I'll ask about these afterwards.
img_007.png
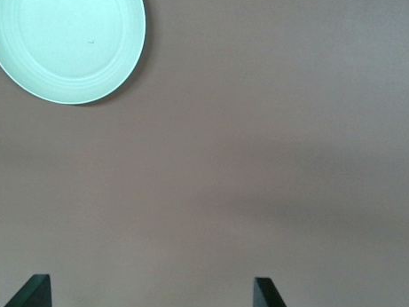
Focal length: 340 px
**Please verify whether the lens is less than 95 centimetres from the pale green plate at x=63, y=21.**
yes

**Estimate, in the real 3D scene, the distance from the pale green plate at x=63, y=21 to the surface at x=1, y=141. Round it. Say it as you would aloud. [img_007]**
twenty-two centimetres

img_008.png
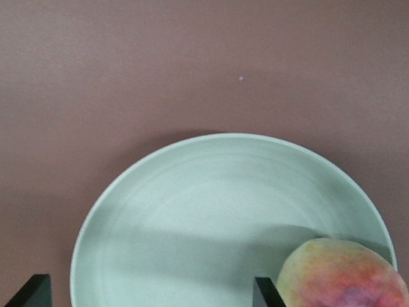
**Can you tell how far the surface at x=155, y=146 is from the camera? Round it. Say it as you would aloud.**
twenty-five centimetres

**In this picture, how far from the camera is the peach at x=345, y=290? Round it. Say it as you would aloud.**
twenty centimetres

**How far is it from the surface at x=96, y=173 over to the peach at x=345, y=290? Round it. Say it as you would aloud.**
eighteen centimetres

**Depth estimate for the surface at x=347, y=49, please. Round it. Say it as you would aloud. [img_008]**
twenty-four centimetres

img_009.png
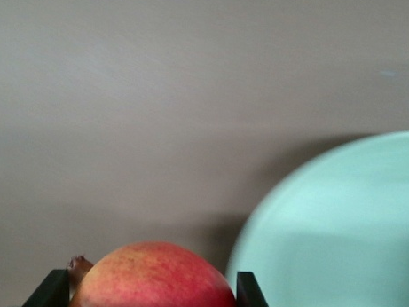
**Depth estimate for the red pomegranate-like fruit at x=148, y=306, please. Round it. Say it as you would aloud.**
twelve centimetres

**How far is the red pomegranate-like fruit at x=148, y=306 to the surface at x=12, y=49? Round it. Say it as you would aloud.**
twenty-three centimetres

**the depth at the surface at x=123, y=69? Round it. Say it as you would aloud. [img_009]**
twenty-four centimetres

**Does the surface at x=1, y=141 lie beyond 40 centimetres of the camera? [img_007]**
yes

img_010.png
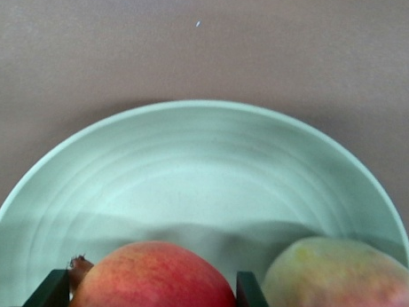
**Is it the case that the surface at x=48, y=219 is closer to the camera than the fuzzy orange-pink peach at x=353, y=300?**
no

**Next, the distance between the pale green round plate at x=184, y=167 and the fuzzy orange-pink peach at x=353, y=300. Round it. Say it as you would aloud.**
ten centimetres

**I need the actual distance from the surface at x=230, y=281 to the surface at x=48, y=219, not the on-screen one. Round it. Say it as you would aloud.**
eleven centimetres

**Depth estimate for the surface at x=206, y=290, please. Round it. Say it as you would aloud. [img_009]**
thirteen centimetres

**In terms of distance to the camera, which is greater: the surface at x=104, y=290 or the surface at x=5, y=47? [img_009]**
the surface at x=5, y=47

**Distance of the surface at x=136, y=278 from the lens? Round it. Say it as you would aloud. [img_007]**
sixty-two centimetres

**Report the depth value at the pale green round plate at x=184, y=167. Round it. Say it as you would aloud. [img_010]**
eighteen centimetres

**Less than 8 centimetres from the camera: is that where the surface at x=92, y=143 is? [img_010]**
no

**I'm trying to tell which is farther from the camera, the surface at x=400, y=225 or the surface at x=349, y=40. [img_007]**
the surface at x=400, y=225

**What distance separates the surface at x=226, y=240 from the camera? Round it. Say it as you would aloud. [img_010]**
nineteen centimetres

